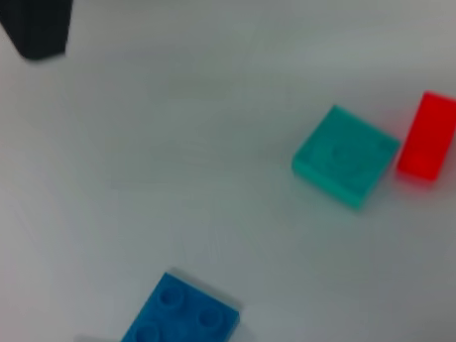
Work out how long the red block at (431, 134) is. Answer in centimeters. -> 3.2 centimeters
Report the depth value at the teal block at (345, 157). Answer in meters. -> 0.231 meters
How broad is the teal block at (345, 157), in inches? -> 1.2 inches
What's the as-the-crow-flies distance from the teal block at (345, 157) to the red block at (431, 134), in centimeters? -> 3.3 centimeters
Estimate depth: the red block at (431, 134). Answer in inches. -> 9.0 inches
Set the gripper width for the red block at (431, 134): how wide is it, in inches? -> 0.6 inches
